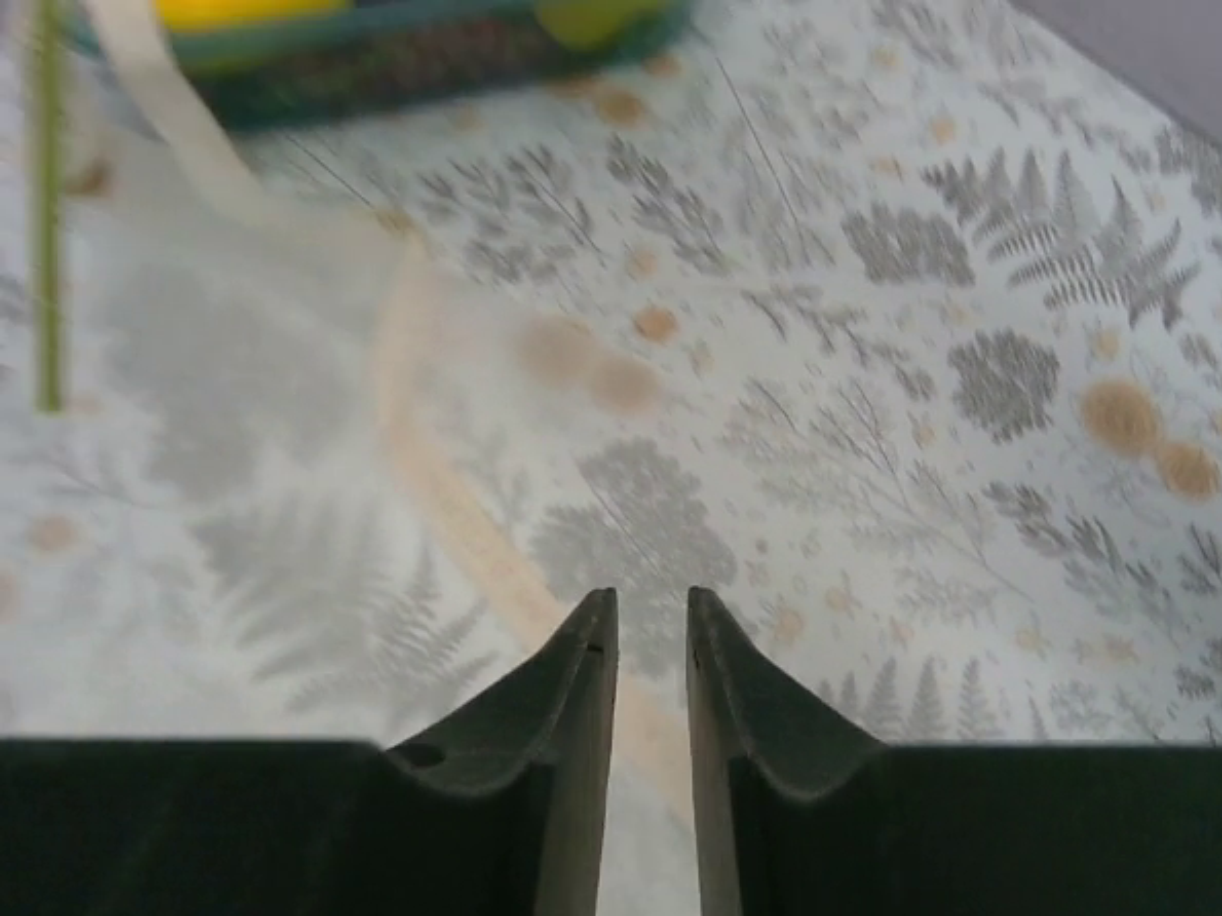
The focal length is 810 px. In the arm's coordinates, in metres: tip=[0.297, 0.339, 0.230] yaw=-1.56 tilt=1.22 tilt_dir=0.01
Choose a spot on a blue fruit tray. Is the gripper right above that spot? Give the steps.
Blue fruit tray: pixel (391, 52)
Spot straight below the gripper: (653, 714)
Gap right in the image ≈ -0.138 m
Gap up in the image ≈ 0.332 m
Image right, in the arm's axes = (cos(yaw), sin(yaw)) = (cos(-1.56), sin(-1.56)) = (0.011, -1.000)
Image up, in the arm's axes = (-sin(yaw), cos(yaw)) = (1.000, 0.011)
Move = gap right · image right + gap up · image up = -0.138 · (0.011, -1.000) + 0.332 · (1.000, 0.011) = (0.330, 0.142) m
Target = tip + move = (0.297, 0.339) + (0.330, 0.142) = (0.627, 0.481) m
Distance to move = √(0.330² + 0.142²) = 0.359 m
Lined up (within 0.02 m)? 0.359 ≥ 0.02, so no
